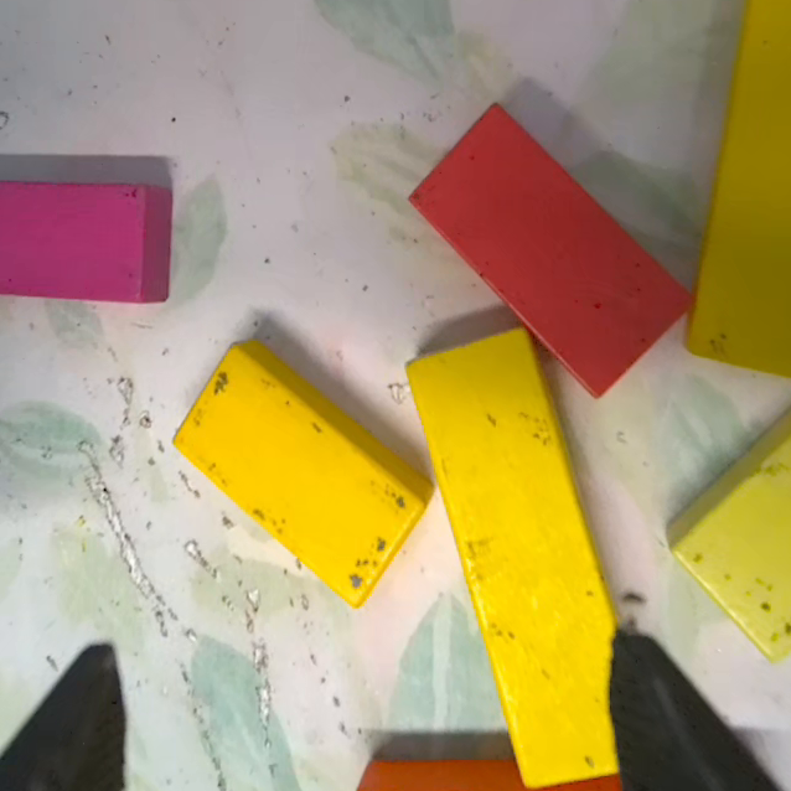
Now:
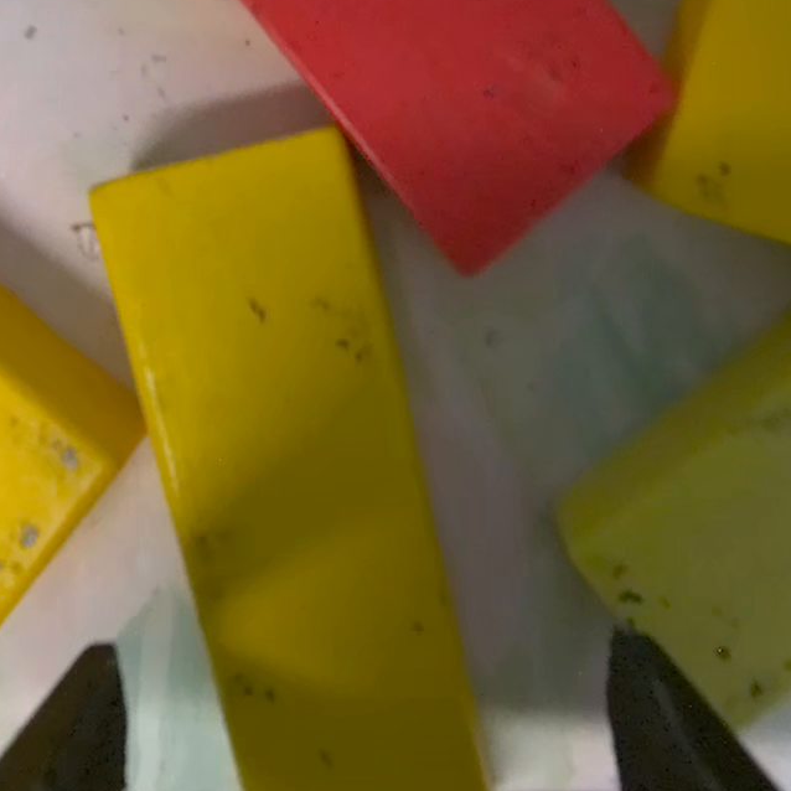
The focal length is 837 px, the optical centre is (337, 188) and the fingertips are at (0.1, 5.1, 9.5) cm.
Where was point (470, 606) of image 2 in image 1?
[616, 580]
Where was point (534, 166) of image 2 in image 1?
[625, 340]
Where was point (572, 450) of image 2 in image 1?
[671, 495]
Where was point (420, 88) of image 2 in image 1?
[564, 306]
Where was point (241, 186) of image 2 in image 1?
[479, 358]
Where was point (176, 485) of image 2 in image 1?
[454, 515]
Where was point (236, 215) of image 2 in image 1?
[477, 372]
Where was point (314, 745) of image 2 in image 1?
[538, 666]
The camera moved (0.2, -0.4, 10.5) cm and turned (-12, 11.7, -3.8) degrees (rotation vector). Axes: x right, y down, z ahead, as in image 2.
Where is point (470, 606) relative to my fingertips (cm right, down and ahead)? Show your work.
Same point in image 1: (616, 580)
Lens distortion: small, but non-square pixels can throw off triangulation
Estimated depth ≈ 11.2 cm
Right of the camera ≈ 1.8 cm
Down from the camera ≈ 5.2 cm
Offset = (right, down, depth) − fingertips = (1.8, 5.2, 11.2) − (0.1, 5.1, 9.5) = (1.7, 0.1, 1.7) cm
Would the fingertips close on that exact spot? maybe
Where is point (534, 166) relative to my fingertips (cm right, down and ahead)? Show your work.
Same point in image 1: (625, 340)
Lens distortion: small
Corrected for the turn = (625, 340) rotated by (12, -11.7, 3.8) degrees = (436, 172)
Shift in x = 436 − 534 = -98 px
Pixels from centre = 436 − 337 = 99 px
Depth = (focal length × move right − pixels from centre × move ahead) / shift = (837 × 0.2 − 99 × 10.5) / (-98) = (167.4 − 1039.5) / (-98) = -872.1 / (-98) = 8.9 cm
Right of the camera = (x − centre x) × depth / focal length = (534 − 337) × 8.9 / 837 = 2.1 cm
Down from the camera = (y − centre y) × depth / focal length = (166 − 188) × 8.9 / 837 = -0.2 cm
Offset = (right, down, depth) − fingertips = (2.1, -0.2, 8.9) − (0.1, 5.1, 9.5) = (2.0, -5.3, -0.6) cm
Would the fingertips close on that exact spot? no
